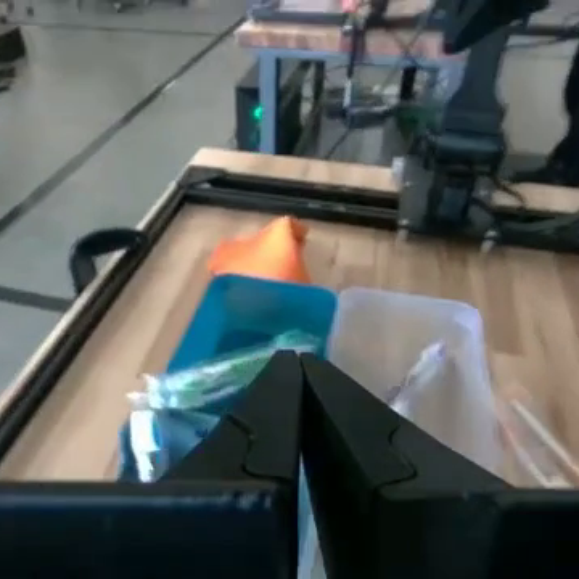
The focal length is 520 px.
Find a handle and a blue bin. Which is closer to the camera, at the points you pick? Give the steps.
Handle: at (105, 242), depth ≈ 62.6 cm
Blue bin: at (251, 307), depth ≈ 53.7 cm
Depths: 53.7 < 62.6
Closer: blue bin
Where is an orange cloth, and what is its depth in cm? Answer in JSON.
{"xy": [266, 254], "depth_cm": 56.4}
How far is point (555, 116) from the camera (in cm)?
306.0
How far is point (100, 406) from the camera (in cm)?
48.2
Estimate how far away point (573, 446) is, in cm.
44.1
